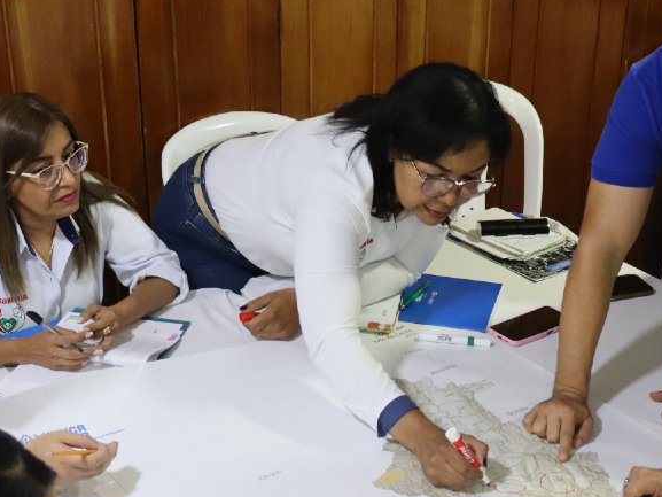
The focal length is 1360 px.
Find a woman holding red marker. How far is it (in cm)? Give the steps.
Location: (342, 228)
Endpoints: (319, 370), (415, 67)
Size in pixels = √((415 − 319)² + (370 − 67)²) = 318 px
Real size ≈ 54.3 cm
Distance from the camera = focal length × real size ÷ size in pixels = 1360 × 54.3 ÷ 318 = 232.2 cm
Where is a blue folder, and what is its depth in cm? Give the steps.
Location: (451, 302)
Endpoints: (400, 302), (497, 302)
Size in pixels = 497 − 400 = 97 px
Real size ≈ 18.1 cm
Distance from the camera = focal length × real size ÷ size in pixels = 1360 × 18.1 ÷ 97 = 253.8 cm
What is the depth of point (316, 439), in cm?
213.9
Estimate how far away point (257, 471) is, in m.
2.051
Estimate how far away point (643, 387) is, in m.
2.366
